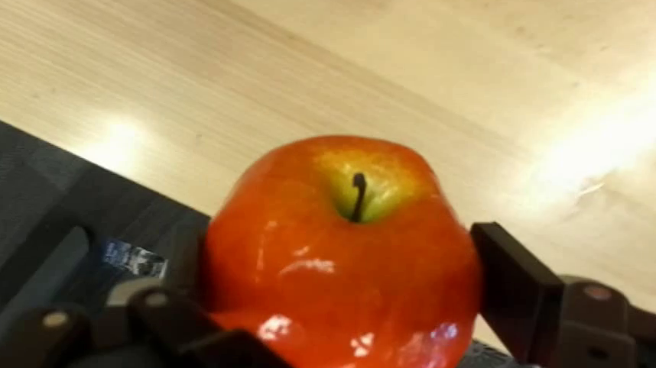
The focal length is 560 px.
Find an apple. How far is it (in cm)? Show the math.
Position in the image: (341, 271)
Endpoints: (202, 260), (476, 255)
Size in the image = sqrt((476 - 202)^2 + (260 - 255)^2) = 274 px
Real size: about 7.0 cm
Distance = focal length * real size / size in the image = 560 * 7.0 / 274 = 14.3 cm
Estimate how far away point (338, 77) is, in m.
0.306
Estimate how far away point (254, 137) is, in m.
0.330
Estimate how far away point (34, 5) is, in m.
0.313
